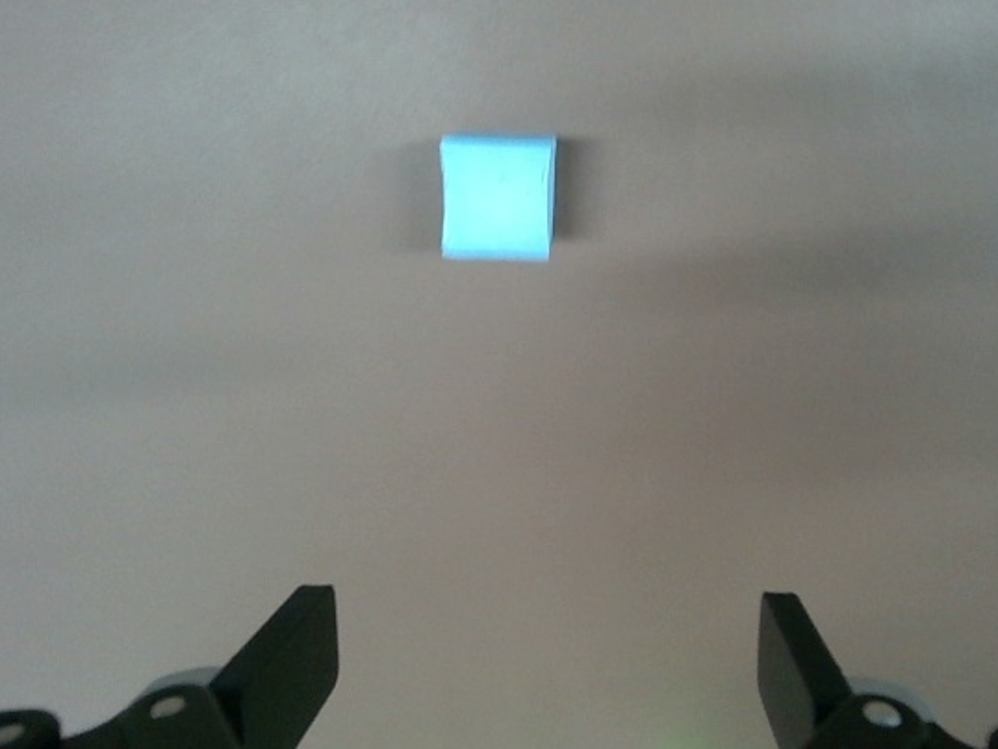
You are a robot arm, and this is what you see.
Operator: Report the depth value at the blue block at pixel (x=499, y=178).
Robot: 389 millimetres from the camera.
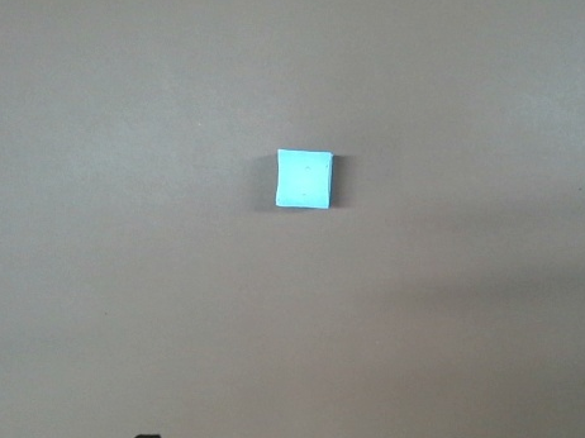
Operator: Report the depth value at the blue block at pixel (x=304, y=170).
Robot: 549 millimetres from the camera.
